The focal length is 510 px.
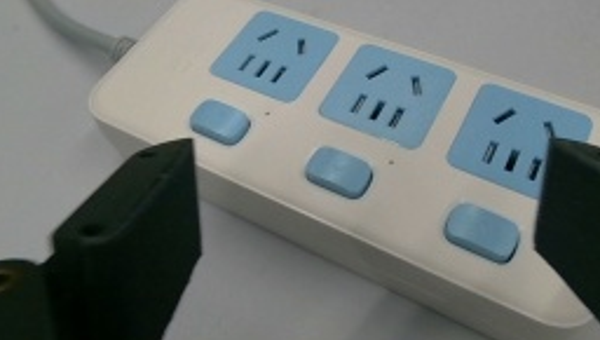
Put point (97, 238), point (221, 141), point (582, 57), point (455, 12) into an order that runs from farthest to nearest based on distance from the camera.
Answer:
point (455, 12), point (582, 57), point (221, 141), point (97, 238)

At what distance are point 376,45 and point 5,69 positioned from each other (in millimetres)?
167

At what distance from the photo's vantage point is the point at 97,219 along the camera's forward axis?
0.073m

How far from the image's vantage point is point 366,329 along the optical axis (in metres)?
0.150

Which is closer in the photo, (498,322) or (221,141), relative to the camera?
(498,322)

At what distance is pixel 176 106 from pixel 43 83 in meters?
0.091

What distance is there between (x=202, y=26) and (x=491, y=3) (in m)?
0.121

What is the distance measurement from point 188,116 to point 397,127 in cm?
6.6

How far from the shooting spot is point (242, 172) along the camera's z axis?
0.152 metres

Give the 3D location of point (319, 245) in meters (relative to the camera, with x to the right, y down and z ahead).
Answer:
(0.006, 0.023, 0.155)

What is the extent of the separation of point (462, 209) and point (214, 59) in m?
0.098

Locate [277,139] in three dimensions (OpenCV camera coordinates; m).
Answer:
(-0.006, -0.009, 0.156)

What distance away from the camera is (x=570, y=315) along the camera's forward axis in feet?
0.387

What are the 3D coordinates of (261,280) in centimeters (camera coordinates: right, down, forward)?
(-1.2, 3.5, 16.3)

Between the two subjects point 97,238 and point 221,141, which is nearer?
point 97,238

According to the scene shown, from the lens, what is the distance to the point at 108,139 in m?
0.183

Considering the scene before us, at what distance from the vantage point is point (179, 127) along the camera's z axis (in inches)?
6.46

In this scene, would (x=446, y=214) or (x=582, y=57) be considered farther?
(x=582, y=57)

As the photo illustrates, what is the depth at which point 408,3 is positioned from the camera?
0.217 meters

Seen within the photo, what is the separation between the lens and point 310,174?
5.72 inches

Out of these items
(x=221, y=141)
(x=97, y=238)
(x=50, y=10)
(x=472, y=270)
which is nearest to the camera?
(x=97, y=238)

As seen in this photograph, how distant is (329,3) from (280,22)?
50 millimetres

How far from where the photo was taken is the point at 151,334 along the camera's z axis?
0.078 meters
